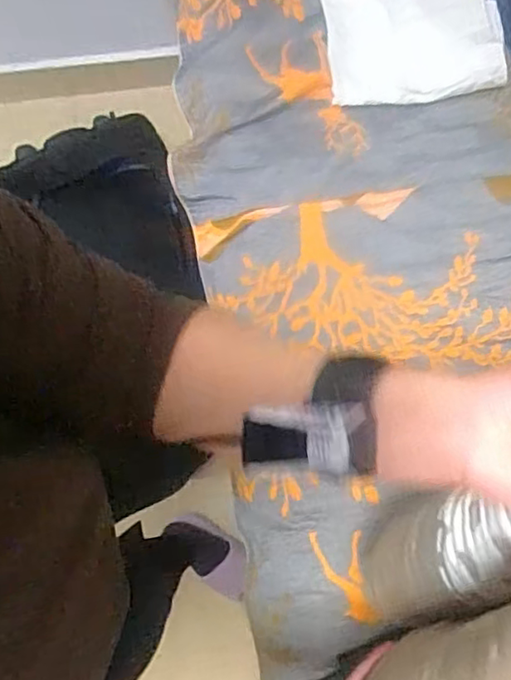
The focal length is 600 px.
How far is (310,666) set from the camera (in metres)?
0.820

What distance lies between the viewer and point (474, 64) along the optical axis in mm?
922

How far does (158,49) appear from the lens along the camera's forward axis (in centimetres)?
154.0

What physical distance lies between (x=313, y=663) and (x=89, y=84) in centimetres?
146.4

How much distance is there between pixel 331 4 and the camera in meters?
0.987

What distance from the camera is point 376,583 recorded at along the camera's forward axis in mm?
818

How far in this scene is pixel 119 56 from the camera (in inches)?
61.81

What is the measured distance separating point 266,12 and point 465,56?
0.331m

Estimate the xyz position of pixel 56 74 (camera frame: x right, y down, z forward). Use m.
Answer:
(-0.458, -0.653, 1.636)

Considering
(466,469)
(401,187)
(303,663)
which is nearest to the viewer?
(466,469)

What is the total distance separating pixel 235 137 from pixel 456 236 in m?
0.393

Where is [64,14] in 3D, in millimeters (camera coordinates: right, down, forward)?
(-395, -722, 1473)

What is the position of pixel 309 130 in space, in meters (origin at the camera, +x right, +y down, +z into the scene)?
(0.100, -0.339, 0.986)

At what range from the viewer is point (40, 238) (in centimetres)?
31.5

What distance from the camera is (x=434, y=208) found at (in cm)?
93.8

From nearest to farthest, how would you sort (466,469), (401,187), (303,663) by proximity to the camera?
(466,469)
(303,663)
(401,187)

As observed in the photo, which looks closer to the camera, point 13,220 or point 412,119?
point 13,220

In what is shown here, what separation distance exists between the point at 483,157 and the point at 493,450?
78.8cm

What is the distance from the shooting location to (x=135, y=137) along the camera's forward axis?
132.3cm

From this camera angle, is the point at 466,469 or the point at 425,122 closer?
the point at 466,469

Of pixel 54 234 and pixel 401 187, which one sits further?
pixel 401 187

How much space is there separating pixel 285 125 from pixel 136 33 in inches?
27.70

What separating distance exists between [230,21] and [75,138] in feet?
1.458
